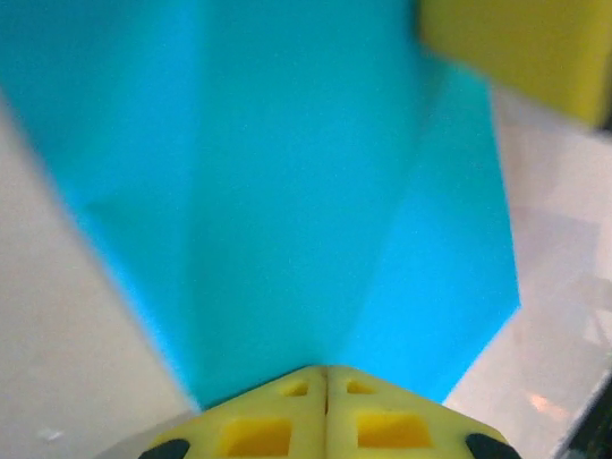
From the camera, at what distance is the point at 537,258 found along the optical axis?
166 millimetres

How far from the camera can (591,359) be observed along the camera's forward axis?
0.867 ft

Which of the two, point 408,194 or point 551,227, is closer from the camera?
point 408,194

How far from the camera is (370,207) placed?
0.310ft

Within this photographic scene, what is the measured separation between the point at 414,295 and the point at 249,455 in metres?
0.06

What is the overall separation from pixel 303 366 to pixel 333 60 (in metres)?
0.06

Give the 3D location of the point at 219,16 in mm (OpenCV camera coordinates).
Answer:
(-12, -30, 63)

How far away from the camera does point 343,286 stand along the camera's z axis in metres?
0.10

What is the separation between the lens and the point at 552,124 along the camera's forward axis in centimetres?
14.5

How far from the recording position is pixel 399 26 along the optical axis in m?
0.09

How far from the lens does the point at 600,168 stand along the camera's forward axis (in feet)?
0.62

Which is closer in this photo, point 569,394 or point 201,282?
point 201,282

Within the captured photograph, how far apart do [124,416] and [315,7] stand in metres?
0.07

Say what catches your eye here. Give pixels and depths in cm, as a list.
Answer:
- creased paper (297, 178): 7.9 cm

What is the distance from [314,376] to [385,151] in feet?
0.16

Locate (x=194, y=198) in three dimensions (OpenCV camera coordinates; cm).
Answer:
(-1.7, -0.5, 6.8)

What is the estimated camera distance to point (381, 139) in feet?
0.30

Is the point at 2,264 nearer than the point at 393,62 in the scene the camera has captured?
Yes
